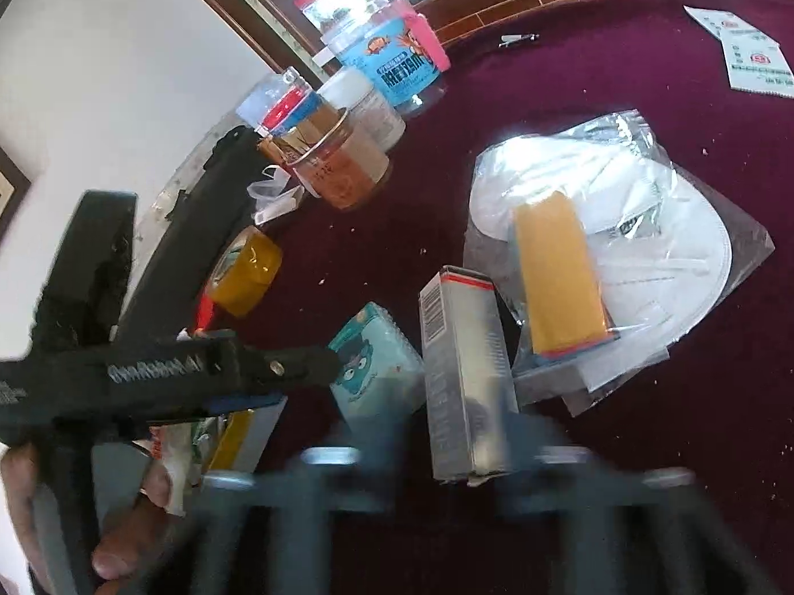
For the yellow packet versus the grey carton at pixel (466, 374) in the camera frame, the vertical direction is up.
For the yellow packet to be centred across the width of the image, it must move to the left.
